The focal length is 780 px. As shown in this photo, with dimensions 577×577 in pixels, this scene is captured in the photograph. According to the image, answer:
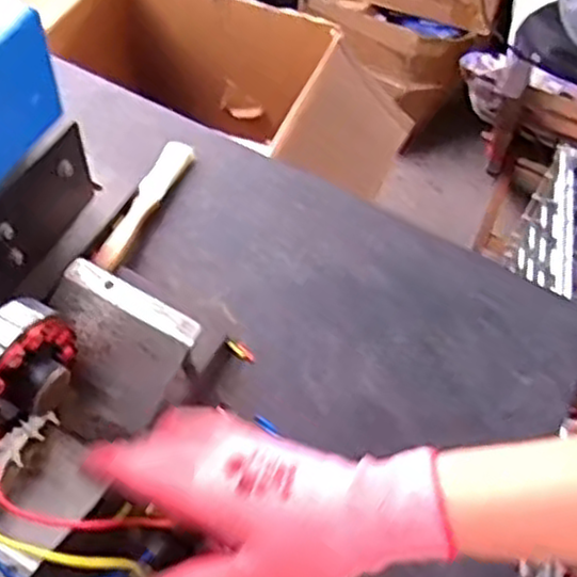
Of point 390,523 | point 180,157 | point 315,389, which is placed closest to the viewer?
point 390,523

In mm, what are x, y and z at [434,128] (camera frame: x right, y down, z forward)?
(297, -329, 1566)

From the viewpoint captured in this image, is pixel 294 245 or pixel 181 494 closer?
pixel 181 494

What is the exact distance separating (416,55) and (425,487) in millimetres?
1208

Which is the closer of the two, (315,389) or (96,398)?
(96,398)

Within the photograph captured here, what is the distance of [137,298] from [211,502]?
0.551 feet

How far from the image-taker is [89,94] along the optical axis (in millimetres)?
674

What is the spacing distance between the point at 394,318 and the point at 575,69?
26.15 inches

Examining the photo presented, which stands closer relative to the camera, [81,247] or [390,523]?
[390,523]

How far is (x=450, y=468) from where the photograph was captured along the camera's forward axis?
40.1cm

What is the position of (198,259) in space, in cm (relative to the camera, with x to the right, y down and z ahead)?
(-7.1, -2.4, 61.4)

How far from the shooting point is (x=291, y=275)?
613mm

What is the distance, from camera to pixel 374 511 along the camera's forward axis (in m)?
0.388

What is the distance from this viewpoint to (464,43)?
1409mm

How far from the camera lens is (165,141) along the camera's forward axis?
0.679 metres

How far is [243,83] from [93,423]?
0.925 metres

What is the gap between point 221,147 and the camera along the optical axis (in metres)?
0.671

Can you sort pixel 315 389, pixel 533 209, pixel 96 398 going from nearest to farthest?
pixel 96 398, pixel 315 389, pixel 533 209

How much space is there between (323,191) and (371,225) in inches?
1.99

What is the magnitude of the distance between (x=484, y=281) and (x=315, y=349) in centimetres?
14.6

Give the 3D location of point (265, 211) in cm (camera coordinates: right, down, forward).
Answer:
(-2.0, -6.5, 64.0)

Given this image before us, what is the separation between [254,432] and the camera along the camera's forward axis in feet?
1.494

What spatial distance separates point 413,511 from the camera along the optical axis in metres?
0.385
